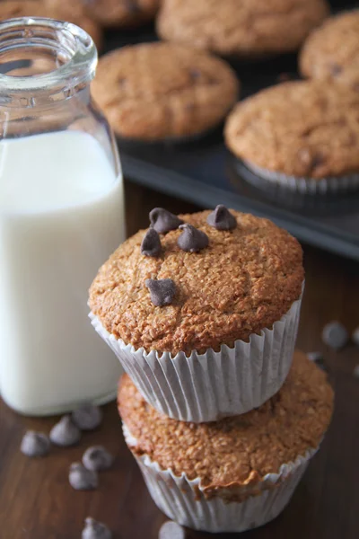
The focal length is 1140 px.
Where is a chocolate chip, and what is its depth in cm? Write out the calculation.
Position in the image: (163, 220)
Edge pixels: (150, 216), (179, 225)
Size in the image = sqrt((179 - 150)**2 + (225 - 216)**2) = 30 px
True size ~ 1.0 cm
Depth = focal length * true size / size in the image = 1140 * 1.0 / 30 = 38.0 cm
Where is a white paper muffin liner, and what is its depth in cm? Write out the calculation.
Position in the image: (211, 372)
Edge pixels: (134, 381), (290, 363)
Size in the image = sqrt((290 - 134)**2 + (381 - 363)**2) = 157 px
True size ~ 5.2 cm
Depth = focal length * true size / size in the image = 1140 * 5.2 / 157 = 37.8 cm
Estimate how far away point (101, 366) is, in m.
0.465
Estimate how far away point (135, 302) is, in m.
0.368
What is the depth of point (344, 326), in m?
0.496
